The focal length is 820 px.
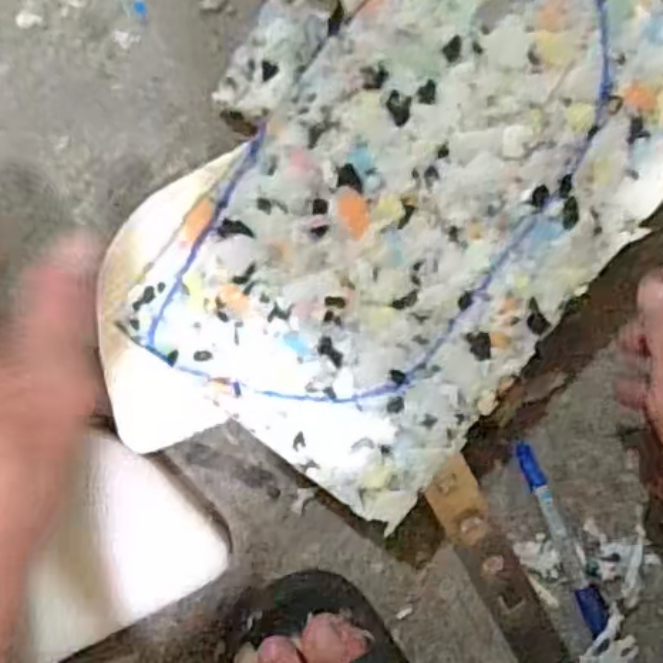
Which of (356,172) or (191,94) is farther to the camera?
(191,94)

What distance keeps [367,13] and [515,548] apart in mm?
283

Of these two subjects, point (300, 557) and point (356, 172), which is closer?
point (356, 172)

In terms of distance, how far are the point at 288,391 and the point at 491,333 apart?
10.5 cm

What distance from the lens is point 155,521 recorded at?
43.8 centimetres

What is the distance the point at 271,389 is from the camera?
40.3 centimetres

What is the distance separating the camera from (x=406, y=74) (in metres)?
0.41

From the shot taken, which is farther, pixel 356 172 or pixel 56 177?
pixel 56 177

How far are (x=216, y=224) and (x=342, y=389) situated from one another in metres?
0.09

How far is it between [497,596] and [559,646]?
5.0 cm

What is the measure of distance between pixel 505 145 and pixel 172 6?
19.1cm

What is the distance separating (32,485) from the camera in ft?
0.95

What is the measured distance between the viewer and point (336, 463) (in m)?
0.40

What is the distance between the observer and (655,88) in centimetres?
39.4

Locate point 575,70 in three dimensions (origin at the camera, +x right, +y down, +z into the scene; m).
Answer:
(0.115, -0.119, 0.397)

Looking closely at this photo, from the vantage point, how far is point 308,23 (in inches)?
18.07

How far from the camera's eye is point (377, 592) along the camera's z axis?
0.46 m

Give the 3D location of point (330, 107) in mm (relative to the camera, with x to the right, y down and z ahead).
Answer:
(2, -100, 406)

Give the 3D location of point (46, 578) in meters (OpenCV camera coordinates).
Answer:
(-0.143, 0.126, 0.425)

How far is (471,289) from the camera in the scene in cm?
40.9

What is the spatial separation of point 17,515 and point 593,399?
1.018ft
